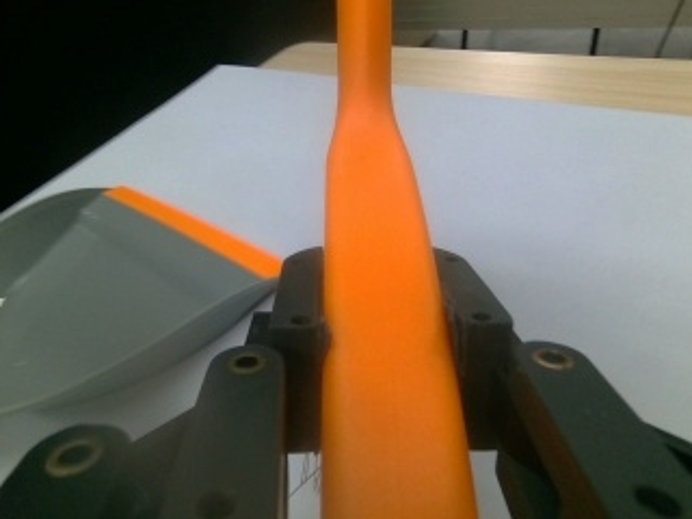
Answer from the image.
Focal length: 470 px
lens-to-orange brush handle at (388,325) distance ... 0.083 metres
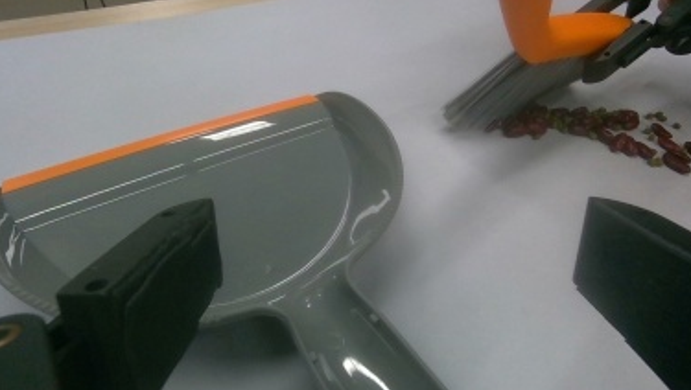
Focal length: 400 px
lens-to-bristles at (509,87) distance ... 0.250 metres
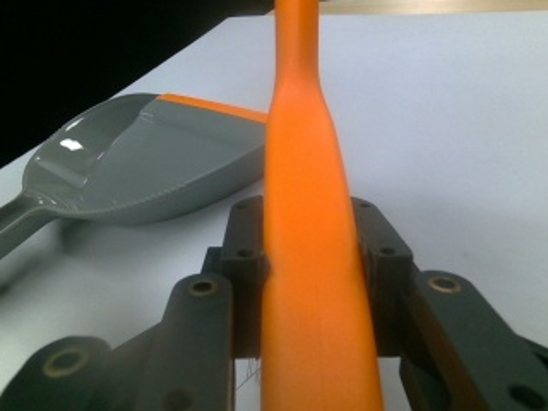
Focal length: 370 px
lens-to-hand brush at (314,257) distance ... 0.080 metres
